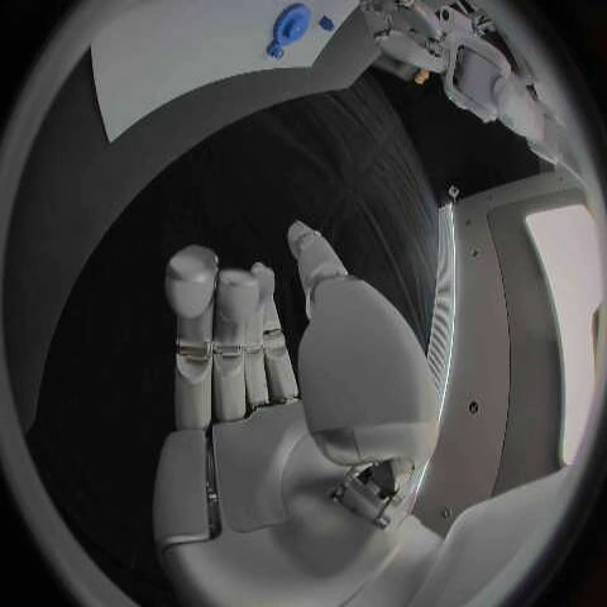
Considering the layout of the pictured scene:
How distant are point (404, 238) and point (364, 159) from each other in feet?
2.005

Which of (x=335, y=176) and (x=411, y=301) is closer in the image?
(x=335, y=176)

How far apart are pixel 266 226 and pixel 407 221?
136.4 centimetres

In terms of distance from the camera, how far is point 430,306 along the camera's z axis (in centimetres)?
154.5

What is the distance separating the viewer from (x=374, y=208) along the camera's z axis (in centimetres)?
103.0

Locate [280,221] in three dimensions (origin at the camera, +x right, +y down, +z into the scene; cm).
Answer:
(-7.4, -26.5, 65.7)

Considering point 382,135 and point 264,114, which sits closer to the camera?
point 264,114

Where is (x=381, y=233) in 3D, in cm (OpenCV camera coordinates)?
(56.6, -38.7, 105.1)

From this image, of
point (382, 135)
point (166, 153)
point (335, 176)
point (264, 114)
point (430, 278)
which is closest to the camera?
point (166, 153)

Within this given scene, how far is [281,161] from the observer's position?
26.17 inches

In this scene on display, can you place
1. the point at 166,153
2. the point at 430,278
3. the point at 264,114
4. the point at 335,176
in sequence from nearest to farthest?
the point at 166,153
the point at 264,114
the point at 335,176
the point at 430,278

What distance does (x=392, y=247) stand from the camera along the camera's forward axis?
1.127 meters

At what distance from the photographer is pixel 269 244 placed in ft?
2.069

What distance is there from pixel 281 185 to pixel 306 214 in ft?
0.505

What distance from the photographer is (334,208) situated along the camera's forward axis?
2.724 feet

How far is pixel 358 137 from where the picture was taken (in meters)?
0.993

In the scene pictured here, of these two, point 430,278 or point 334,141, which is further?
point 430,278

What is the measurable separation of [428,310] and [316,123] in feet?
5.594

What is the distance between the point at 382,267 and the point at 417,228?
88.9cm

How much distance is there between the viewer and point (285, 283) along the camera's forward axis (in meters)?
0.662

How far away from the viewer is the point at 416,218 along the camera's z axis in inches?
56.72

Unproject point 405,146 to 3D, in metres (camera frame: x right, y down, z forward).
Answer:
(1.305, -1.546, 1.500)

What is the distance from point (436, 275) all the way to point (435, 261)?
143 mm
